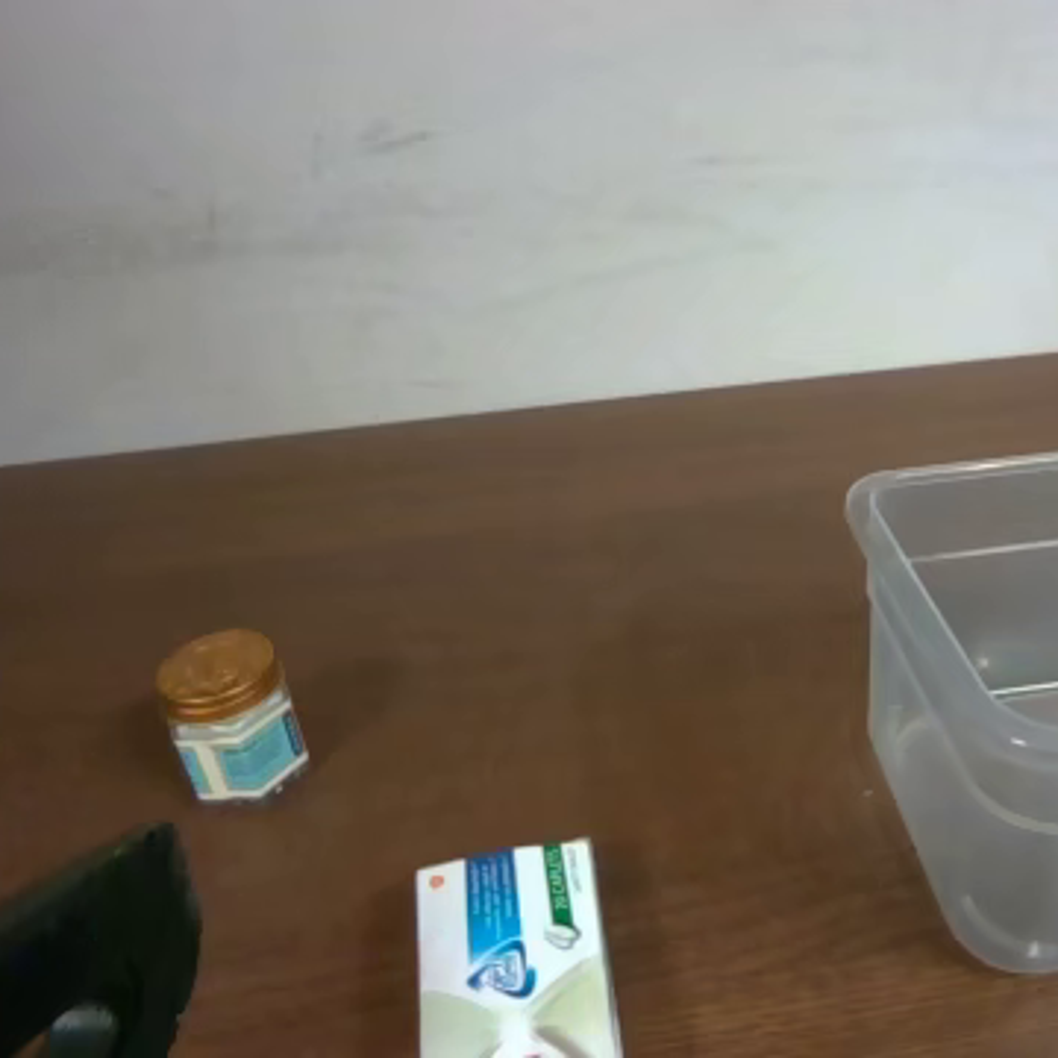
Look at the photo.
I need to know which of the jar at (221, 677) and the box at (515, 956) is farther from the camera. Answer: The jar.
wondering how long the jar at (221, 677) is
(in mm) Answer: 59 millimetres.
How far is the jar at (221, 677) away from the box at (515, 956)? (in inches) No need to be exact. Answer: 6 inches.
